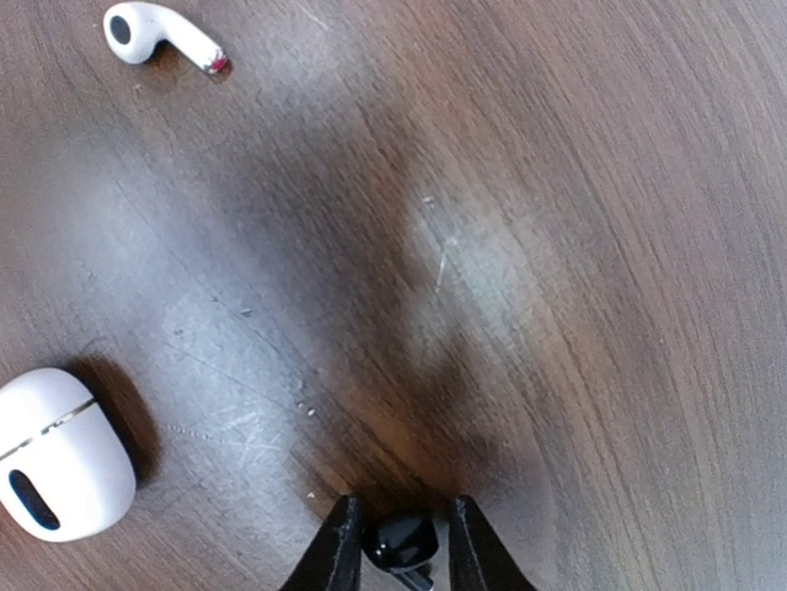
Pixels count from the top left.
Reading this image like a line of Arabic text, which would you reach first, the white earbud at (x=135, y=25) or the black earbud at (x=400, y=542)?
The black earbud

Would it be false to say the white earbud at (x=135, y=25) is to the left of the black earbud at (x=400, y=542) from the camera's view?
No

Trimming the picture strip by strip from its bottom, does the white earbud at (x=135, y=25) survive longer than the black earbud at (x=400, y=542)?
Yes

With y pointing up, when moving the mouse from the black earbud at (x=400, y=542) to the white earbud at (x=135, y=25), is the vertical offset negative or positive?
Positive

